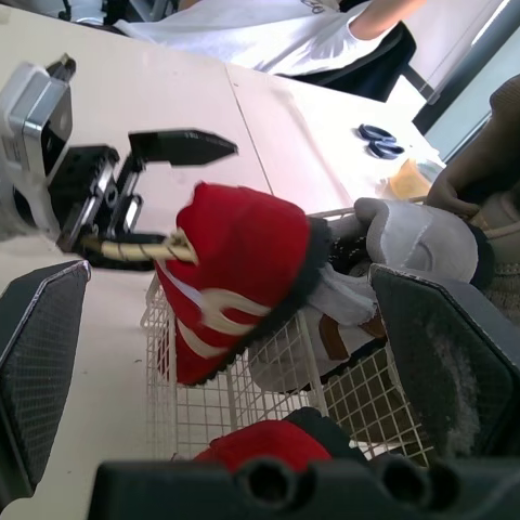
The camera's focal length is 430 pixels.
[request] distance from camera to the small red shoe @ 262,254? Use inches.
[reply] about 7.2 in
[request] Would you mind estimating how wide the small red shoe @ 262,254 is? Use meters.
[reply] about 0.065 m
